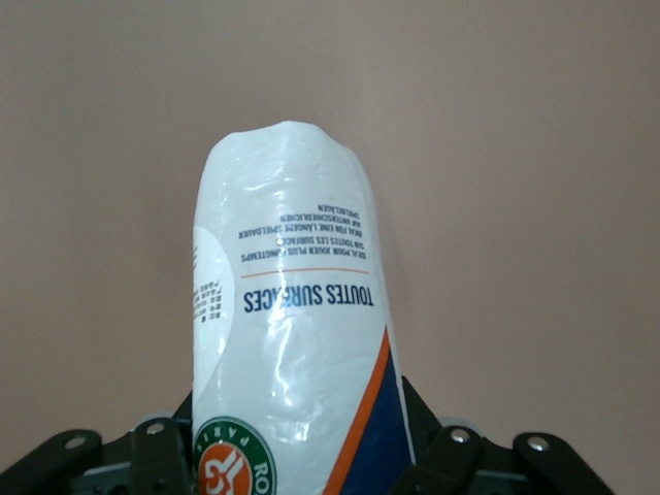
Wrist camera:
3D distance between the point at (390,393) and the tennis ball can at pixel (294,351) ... 1.1 inches
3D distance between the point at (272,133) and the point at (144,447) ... 3.9 inches
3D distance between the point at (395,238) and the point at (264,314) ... 5.9 inches
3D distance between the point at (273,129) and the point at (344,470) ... 4.1 inches
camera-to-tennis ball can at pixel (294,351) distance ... 4.0 inches
